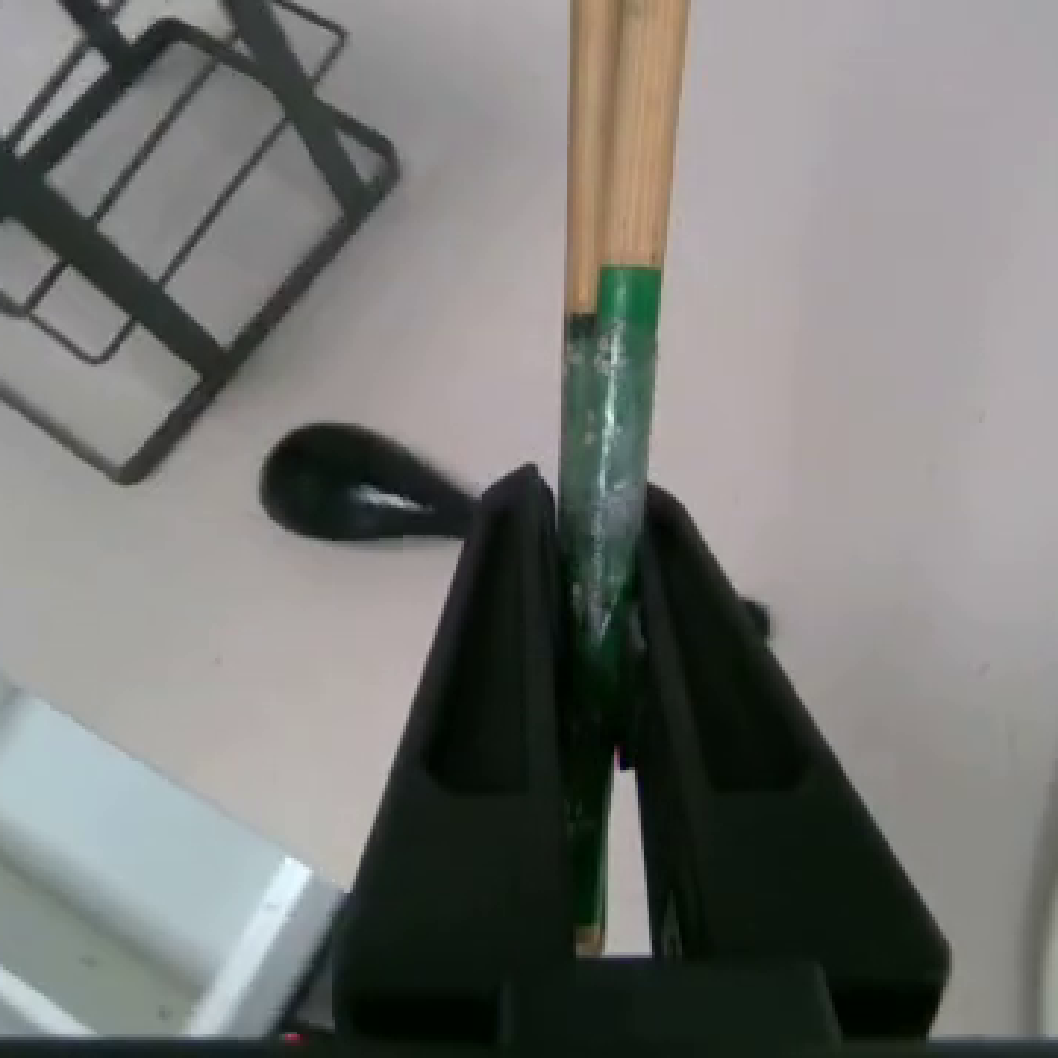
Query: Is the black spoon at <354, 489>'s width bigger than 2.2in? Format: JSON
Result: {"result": false}
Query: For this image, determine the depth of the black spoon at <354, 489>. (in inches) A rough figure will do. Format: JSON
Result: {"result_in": 12}
